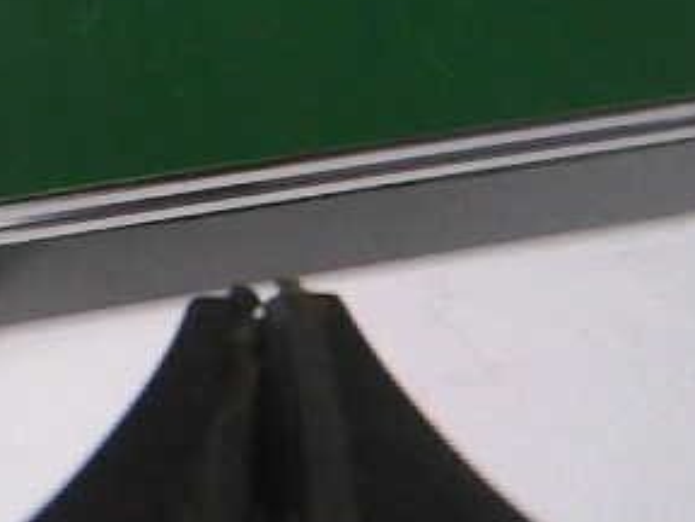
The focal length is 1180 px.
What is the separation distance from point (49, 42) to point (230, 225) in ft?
0.302

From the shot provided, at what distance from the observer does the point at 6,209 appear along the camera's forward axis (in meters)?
0.322

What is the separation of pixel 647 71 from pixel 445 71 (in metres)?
0.061

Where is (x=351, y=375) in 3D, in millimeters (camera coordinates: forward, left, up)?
(101, 0, -9)

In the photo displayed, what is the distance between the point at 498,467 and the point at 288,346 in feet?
0.901

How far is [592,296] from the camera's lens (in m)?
0.403

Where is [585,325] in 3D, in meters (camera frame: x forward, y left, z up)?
(0.397, -0.076, -0.020)

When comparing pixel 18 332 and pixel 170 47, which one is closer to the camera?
pixel 170 47

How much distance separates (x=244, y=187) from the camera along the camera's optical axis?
1.111ft

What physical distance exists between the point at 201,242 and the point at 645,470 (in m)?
0.155

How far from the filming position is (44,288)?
1.265 ft

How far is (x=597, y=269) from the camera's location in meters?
0.407

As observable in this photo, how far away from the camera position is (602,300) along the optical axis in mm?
402

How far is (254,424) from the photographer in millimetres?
103

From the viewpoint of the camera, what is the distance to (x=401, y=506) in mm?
81

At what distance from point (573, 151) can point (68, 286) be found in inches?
6.56

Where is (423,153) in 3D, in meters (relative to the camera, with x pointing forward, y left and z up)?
(0.346, -0.022, 0.031)

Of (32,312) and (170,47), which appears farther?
(32,312)

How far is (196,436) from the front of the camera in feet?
0.297

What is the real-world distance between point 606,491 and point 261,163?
14.2 cm
